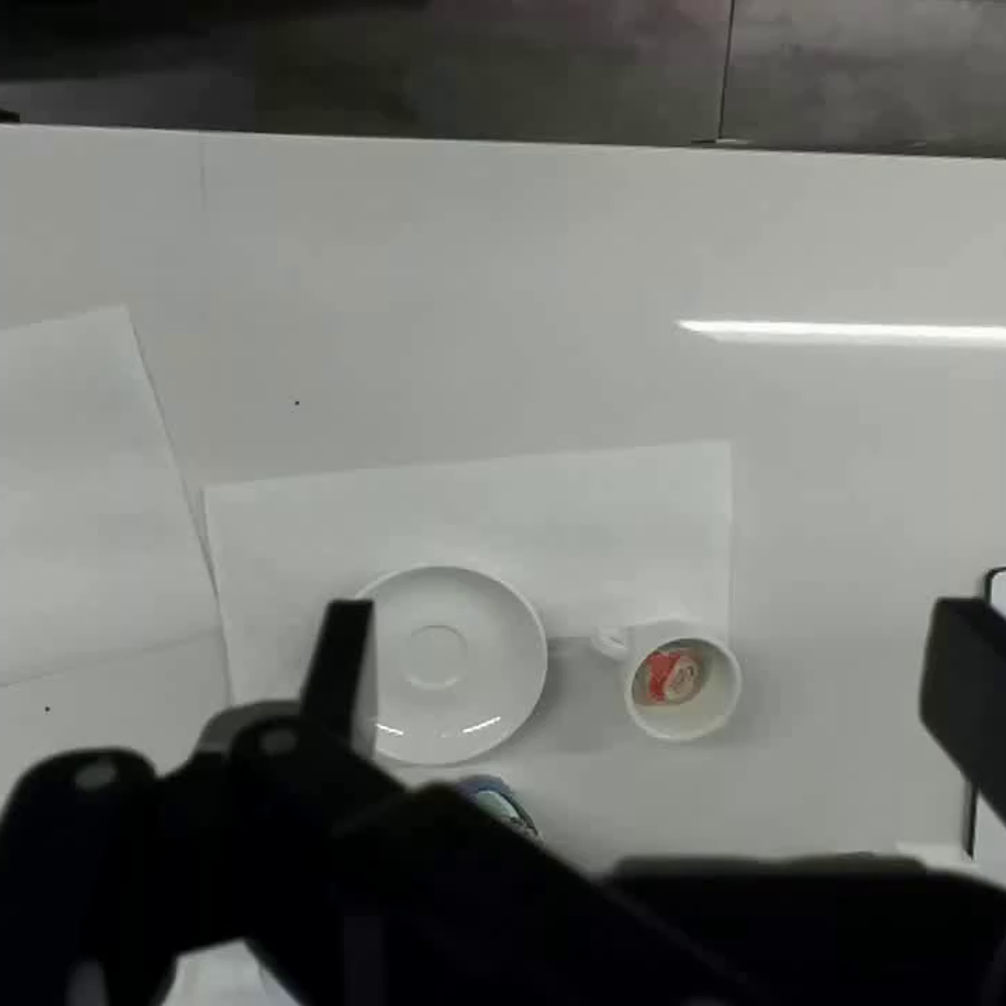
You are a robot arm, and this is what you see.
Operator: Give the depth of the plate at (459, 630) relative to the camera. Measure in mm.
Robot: It's roughly 564 mm from the lens.
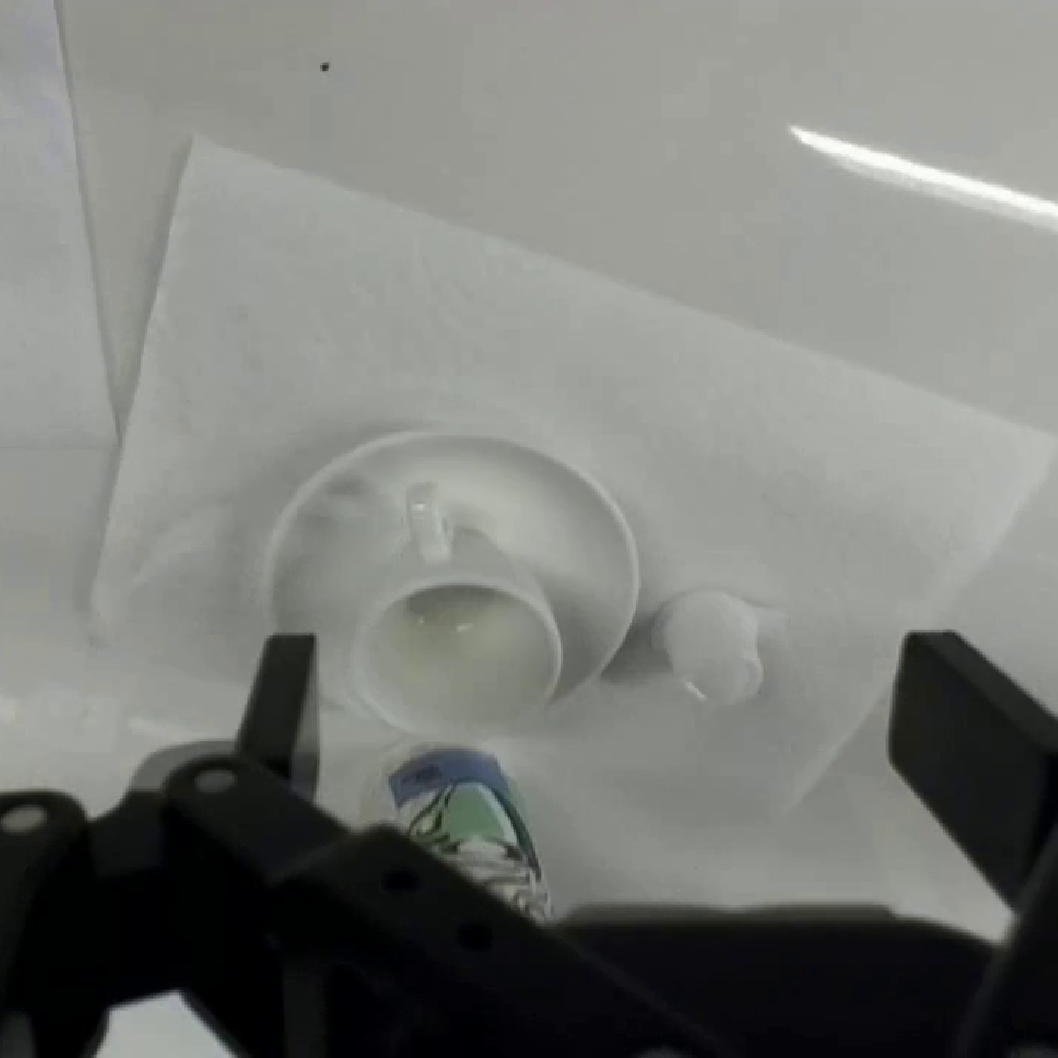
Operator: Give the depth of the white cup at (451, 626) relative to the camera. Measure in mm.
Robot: It's roughly 372 mm from the lens.
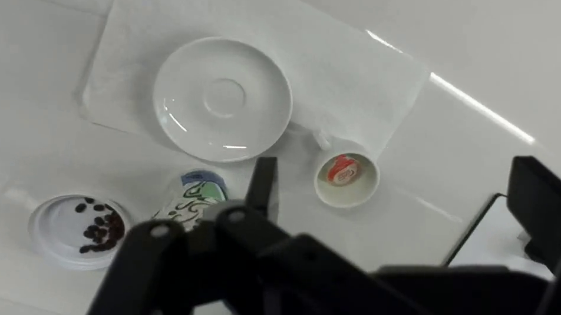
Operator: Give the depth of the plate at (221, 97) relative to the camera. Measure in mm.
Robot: It's roughly 395 mm from the lens.
